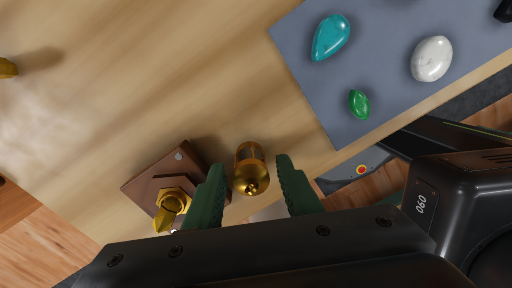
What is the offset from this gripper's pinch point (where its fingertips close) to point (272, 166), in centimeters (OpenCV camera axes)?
(2.1, 0.1, 3.1)

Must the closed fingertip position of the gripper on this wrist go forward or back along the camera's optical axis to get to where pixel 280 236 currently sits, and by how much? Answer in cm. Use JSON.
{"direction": "back", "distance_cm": 9.6}

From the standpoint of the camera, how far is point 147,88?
0.162m

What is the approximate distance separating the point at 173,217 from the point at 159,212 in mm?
11

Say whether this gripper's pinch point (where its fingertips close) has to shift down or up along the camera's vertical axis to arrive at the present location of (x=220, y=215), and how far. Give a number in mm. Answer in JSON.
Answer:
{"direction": "down", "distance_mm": 23}

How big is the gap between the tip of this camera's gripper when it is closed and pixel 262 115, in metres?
0.049

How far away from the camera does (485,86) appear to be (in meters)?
1.047

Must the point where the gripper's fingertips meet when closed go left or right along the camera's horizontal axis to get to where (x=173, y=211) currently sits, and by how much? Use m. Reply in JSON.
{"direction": "left", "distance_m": 0.061}

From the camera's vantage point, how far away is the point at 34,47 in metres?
0.148

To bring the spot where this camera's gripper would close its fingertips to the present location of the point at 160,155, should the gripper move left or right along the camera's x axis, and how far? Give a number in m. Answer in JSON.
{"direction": "left", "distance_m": 0.086}

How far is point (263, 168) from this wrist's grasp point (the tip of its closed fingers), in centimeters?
2.4

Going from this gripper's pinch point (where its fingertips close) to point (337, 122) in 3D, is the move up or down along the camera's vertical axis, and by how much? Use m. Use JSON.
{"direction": "up", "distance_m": 0.041}

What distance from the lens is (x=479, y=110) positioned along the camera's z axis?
1095mm

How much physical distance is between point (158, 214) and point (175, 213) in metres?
0.013

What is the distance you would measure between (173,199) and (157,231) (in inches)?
1.14

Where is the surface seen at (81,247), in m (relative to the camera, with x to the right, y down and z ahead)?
(-1.177, 0.698, 1.312)

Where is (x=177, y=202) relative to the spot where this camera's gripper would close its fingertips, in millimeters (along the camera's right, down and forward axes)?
(-62, 28, 2)

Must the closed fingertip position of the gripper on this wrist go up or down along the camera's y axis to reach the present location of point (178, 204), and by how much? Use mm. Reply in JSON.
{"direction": "down", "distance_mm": 30}

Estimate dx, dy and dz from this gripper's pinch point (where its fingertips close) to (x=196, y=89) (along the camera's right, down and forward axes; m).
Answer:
(-0.046, -0.067, 0.002)

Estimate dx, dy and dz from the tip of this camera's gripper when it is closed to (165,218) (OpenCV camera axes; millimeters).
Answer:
(-63, 34, -18)
